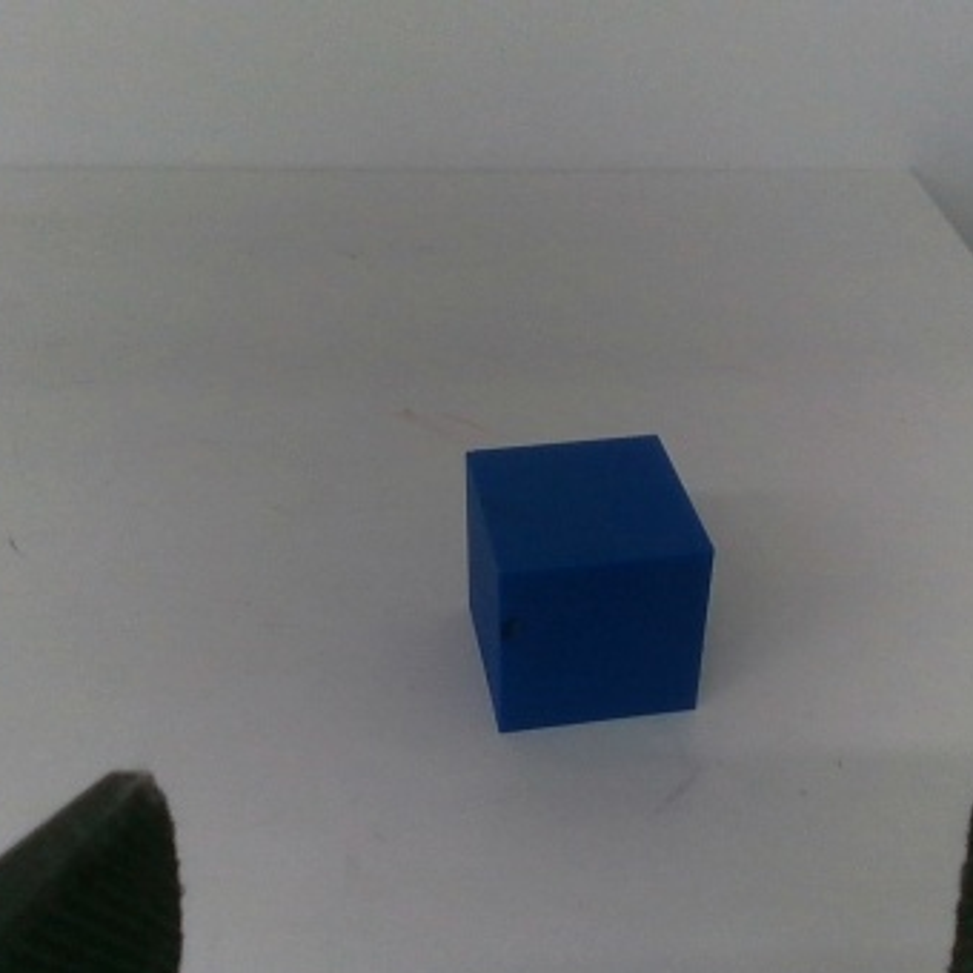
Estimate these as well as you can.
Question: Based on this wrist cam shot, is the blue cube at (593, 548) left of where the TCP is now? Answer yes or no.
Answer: No

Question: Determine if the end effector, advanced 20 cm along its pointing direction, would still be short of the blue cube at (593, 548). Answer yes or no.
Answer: No

